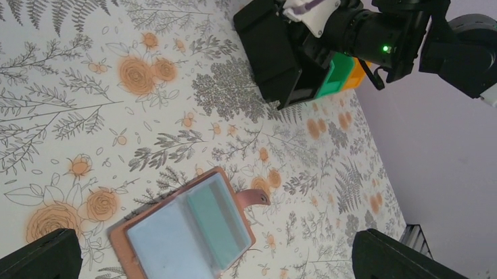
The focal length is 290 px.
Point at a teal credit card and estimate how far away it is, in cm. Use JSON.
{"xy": [209, 197], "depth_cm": 32.6}
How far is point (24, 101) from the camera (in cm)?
23.9
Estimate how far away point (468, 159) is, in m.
0.69
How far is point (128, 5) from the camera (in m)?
0.34
